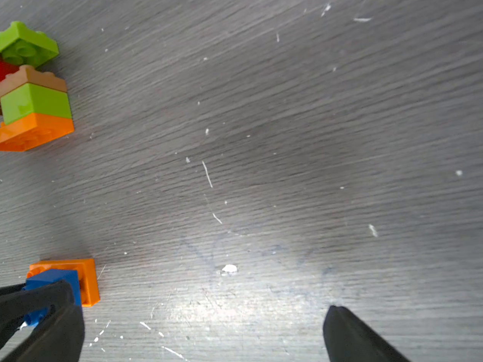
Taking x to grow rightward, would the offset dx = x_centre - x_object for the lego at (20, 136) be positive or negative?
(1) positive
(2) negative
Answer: 1
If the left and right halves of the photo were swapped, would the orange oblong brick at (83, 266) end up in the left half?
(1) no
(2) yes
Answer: 1
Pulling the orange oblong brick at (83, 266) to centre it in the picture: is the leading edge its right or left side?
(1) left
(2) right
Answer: 2
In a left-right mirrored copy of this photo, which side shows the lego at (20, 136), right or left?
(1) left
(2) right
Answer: 2
